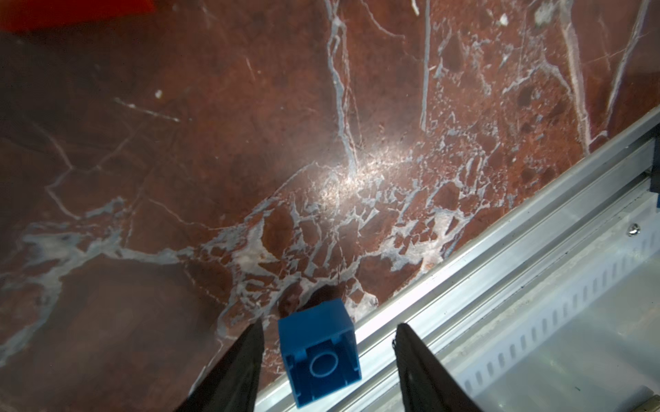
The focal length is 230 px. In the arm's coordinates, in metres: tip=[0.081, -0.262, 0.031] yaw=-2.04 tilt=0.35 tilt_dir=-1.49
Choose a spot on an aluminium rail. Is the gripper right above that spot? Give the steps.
Aluminium rail: at (500, 277)
Spot straight below the gripper: (322, 327)
Gap right in the image ≈ 0.128 m
Gap up in the image ≈ -0.012 m, ignoring height (the point only appears above the landing spot because of the viewpoint)
Image right, in the arm's axes = (cos(yaw), sin(yaw)) = (cos(-2.04), sin(-2.04)) = (-0.452, -0.892)
Image up, in the arm's axes = (-sin(yaw), cos(yaw)) = (0.892, -0.452)
Move = gap right × image right + gap up × image up = 0.128 × (-0.452, -0.892) + (-0.012) × (0.892, -0.452) = (-0.069, -0.109) m
New position = tip + move = (0.081, -0.262) + (-0.069, -0.109) = (0.012, -0.371) m
Length of the move = √((-0.069)² + (-0.109)²) = 0.129 m
Lined up (within 0.02 m)? 0.129 ≥ 0.02, so no
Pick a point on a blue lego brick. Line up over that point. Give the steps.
Blue lego brick: at (319, 351)
Spot straight below the gripper: (322, 327)
Gap right in the image ≈ -0.003 m
Gap up in the image ≈ -0.010 m
Image right, in the arm's axes = (cos(yaw), sin(yaw)) = (cos(-2.04), sin(-2.04)) = (-0.452, -0.892)
Image up, in the arm's axes = (-sin(yaw), cos(yaw)) = (0.892, -0.452)
Move = gap right × image right + gap up × image up = -0.003 × (-0.452, -0.892) + (-0.010) × (0.892, -0.452) = (-0.008, 0.007) m
New position = tip + move = (0.081, -0.262) + (-0.008, 0.007) = (0.073, -0.255) m
Length of the move = √((-0.008)² + 0.007²) = 0.011 m
Lined up already (within 0.02 m)? 0.011 < 0.02, so yes
